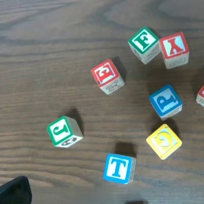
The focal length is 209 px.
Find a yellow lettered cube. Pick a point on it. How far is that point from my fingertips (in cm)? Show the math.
Where the fingertips would meet: pixel (127, 189), depth ≈ 9.5 cm
Yellow lettered cube: pixel (163, 140), depth ≈ 23.5 cm
Ahead = object depth − fingertip depth = 23.5 − 9.5 = 14.0 cm
Right of the fingertips ≈ 3.9 cm
Down from the fingertips ≈ -0.5 cm
Straight-line distance = √(ahead² + right² + down²) = √(14.0² + 3.9² + (-0.5)²) = 14.5 cm
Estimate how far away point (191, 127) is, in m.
0.260
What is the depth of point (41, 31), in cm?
34.2
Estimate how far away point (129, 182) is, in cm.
26.3
